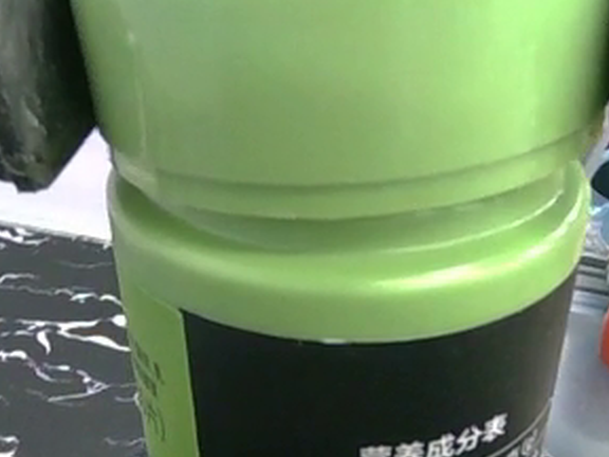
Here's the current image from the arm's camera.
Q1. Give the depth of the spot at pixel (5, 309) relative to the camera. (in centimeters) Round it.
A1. About 62 centimeters.

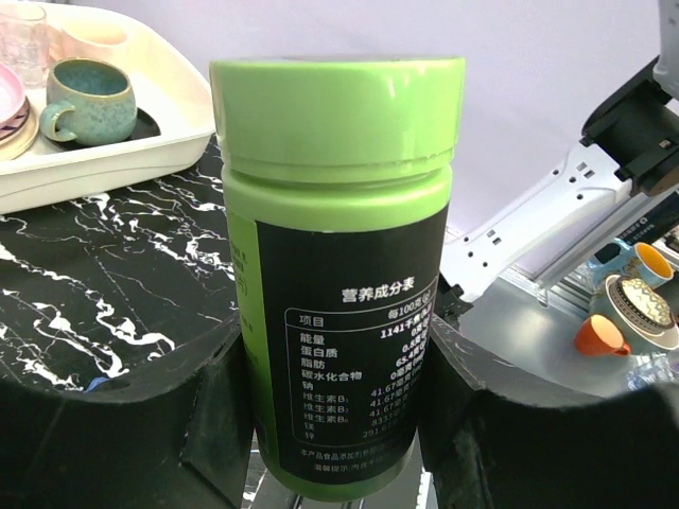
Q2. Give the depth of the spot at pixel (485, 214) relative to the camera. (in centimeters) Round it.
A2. About 77 centimeters.

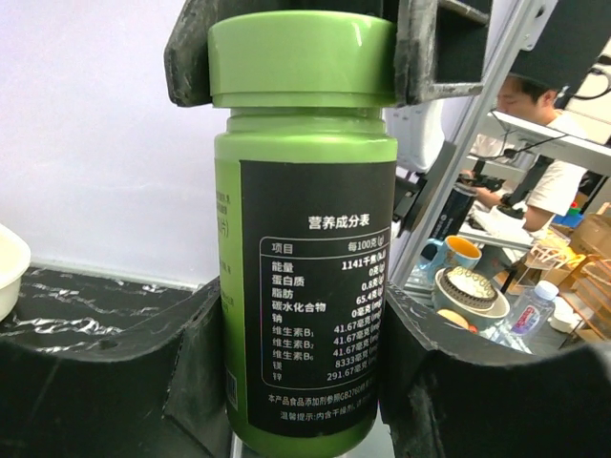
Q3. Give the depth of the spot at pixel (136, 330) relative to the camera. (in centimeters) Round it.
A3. About 9 centimeters.

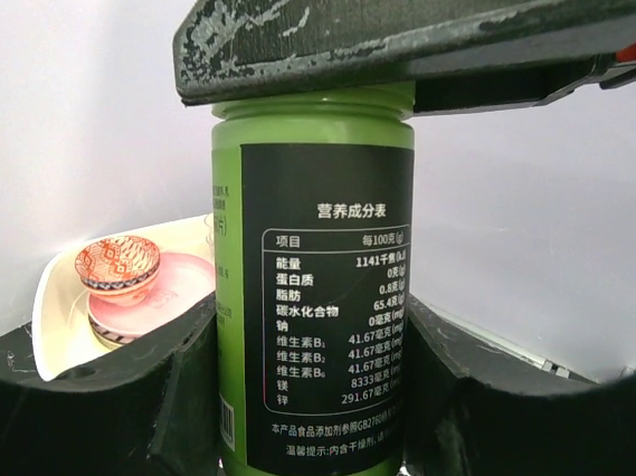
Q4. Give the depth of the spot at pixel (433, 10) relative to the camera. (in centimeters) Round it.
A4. About 7 centimeters.

